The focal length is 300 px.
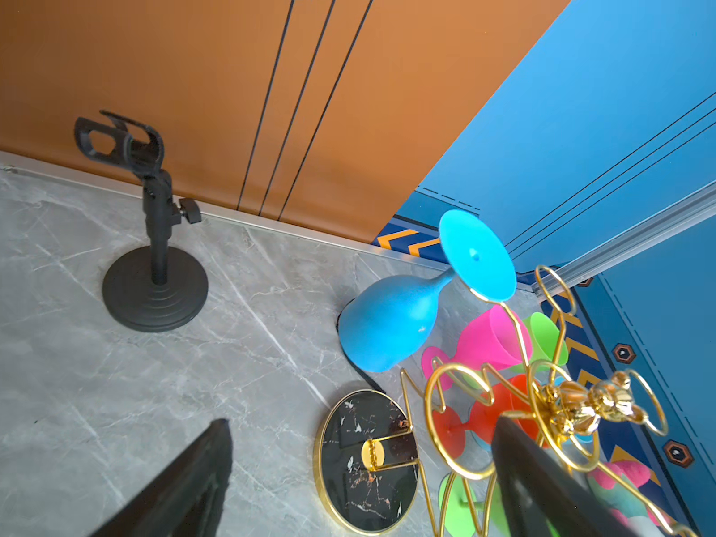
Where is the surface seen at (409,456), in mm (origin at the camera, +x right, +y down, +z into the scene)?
(74, 248, 428)

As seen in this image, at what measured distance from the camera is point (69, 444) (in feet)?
0.974

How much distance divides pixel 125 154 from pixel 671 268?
99.3cm

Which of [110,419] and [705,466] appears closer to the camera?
[110,419]

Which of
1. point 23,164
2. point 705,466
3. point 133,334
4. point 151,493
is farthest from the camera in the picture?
point 705,466

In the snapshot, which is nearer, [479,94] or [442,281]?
[442,281]

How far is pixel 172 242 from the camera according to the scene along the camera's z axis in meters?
0.434

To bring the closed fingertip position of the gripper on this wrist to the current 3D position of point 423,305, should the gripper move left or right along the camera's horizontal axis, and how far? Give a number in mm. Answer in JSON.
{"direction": "right", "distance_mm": 55}

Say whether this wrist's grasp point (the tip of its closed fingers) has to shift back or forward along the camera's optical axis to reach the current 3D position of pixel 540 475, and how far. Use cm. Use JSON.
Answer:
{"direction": "back", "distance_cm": 2.2}

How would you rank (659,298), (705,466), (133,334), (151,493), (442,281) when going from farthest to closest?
(659,298)
(705,466)
(133,334)
(442,281)
(151,493)

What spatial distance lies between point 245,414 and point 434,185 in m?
0.445

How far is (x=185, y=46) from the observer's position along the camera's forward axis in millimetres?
332

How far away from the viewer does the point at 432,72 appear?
37.7 cm

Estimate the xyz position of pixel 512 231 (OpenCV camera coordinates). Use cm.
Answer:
(35.6, -8.1, 68.1)

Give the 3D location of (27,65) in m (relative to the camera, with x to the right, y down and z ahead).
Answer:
(-0.359, -0.208, 0.334)

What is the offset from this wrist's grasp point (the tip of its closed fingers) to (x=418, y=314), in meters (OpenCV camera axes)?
(0.051, -0.011, 0.171)

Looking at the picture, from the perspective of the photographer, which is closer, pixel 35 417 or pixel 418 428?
pixel 35 417

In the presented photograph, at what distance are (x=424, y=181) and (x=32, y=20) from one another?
0.501 m

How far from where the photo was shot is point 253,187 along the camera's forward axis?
0.502 m

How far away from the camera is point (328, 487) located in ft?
1.189

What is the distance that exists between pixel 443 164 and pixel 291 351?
0.374m

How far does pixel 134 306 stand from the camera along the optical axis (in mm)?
360

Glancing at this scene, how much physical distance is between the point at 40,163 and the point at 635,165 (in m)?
0.951

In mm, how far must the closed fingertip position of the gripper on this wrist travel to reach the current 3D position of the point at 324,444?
331

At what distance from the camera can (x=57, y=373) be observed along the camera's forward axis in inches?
12.45

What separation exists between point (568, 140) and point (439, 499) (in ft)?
1.857

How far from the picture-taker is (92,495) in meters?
0.289
